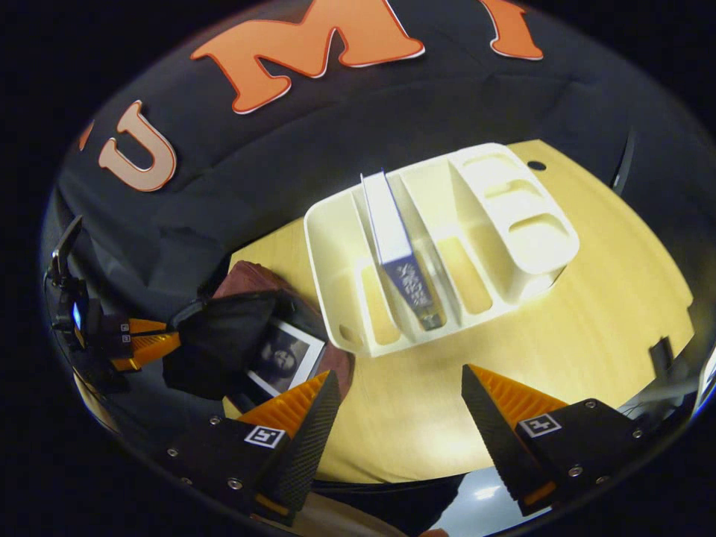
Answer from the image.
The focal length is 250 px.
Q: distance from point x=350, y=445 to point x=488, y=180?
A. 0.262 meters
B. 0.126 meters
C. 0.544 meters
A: C. 0.544 meters
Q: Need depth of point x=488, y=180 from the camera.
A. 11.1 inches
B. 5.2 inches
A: A. 11.1 inches
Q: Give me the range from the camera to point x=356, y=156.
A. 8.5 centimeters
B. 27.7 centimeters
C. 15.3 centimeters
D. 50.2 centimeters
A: D. 50.2 centimeters
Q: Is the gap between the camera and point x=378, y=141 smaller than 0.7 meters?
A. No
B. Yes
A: B. Yes
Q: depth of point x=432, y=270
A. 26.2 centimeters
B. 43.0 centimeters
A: B. 43.0 centimeters
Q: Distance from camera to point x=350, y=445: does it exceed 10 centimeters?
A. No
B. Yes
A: B. Yes
